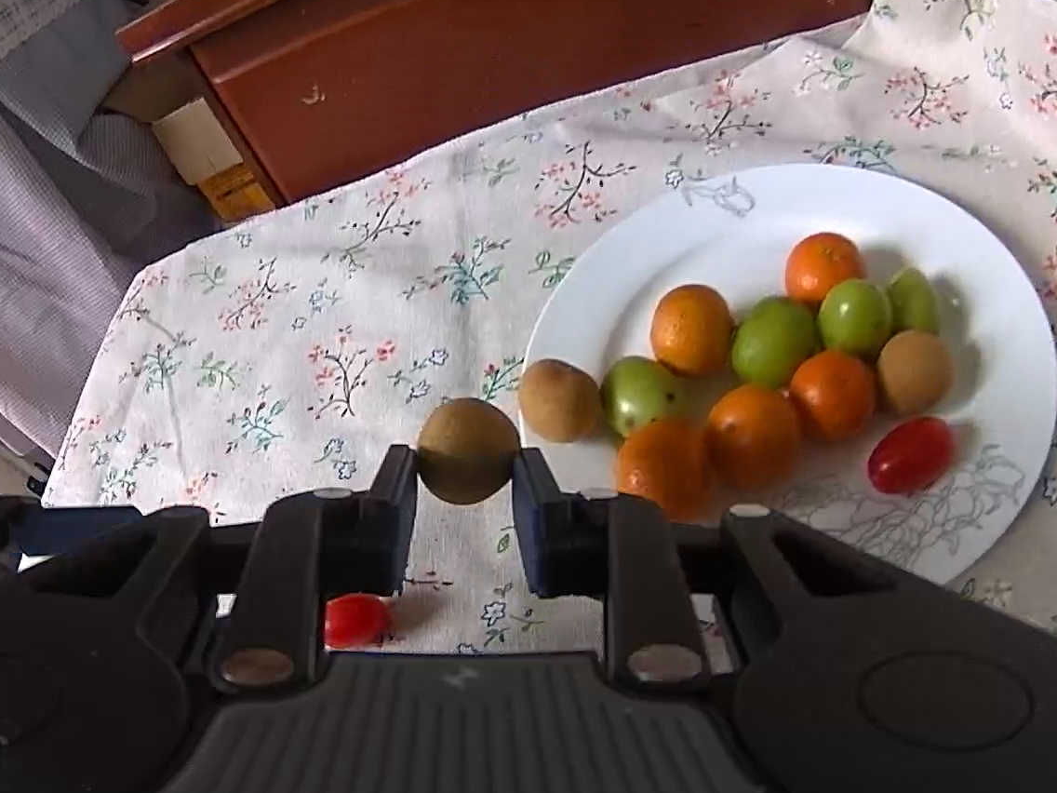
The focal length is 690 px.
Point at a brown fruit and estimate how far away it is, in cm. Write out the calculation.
Position in the image: (559, 398)
Endpoints: (517, 400), (600, 400)
Span in the image = 600 - 517 = 83 px
Physical span ~ 2.8 cm
Depth = focal length * physical span / span in the image = 690 * 2.8 / 83 = 23.3 cm
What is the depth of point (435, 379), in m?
0.301
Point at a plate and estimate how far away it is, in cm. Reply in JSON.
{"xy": [729, 231], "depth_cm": 28.2}
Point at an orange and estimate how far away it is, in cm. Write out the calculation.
Position in the image: (693, 323)
Endpoints: (683, 374), (699, 285)
Span in the image = sqrt((699 - 683)**2 + (374 - 285)**2) = 90 px
Physical span ~ 3.2 cm
Depth = focal length * physical span / span in the image = 690 * 3.2 / 90 = 24.5 cm
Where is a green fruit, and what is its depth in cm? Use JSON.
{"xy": [776, 340], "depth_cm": 21.5}
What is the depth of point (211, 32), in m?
0.362
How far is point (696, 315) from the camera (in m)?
0.229
